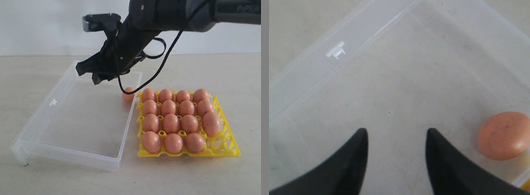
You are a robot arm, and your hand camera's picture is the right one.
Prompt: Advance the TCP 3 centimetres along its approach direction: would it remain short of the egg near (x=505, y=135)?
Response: Yes

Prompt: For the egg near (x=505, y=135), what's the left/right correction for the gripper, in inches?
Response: 4 inches to the right

